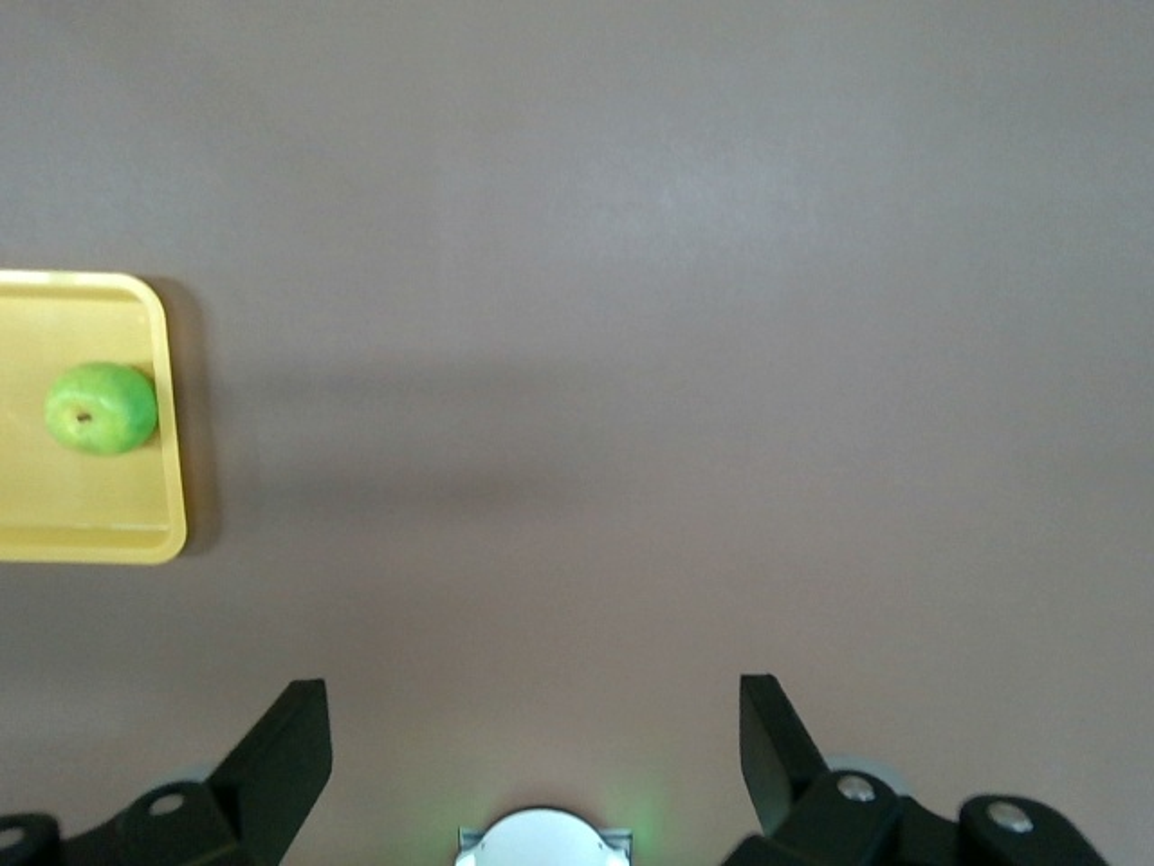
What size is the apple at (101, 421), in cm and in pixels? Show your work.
Real span ≈ 8.0 cm
Edge pixels: (101, 363), (101, 455)
Span in the image = 455 - 363 = 92 px
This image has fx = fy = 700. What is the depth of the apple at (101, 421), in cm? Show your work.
Depth = focal length * real span / span in the image = 700 * 8.0 / 92 = 60.9 cm
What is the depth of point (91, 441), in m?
0.594
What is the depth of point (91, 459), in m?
0.655
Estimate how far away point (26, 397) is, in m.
0.638
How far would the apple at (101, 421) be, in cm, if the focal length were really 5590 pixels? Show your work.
Depth = focal length * real span / span in the image = 5590 * 8.0 / 92 = 486.1 cm
